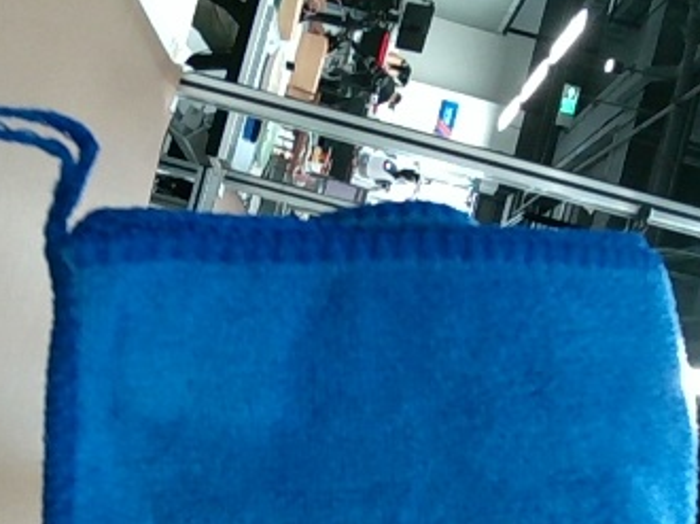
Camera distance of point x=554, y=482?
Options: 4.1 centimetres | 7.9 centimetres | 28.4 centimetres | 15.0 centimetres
15.0 centimetres
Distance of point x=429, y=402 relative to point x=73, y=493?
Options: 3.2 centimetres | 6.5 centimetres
6.5 centimetres
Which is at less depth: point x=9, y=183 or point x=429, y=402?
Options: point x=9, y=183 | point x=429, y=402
point x=429, y=402
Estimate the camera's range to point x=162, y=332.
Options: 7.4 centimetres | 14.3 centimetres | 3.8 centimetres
14.3 centimetres
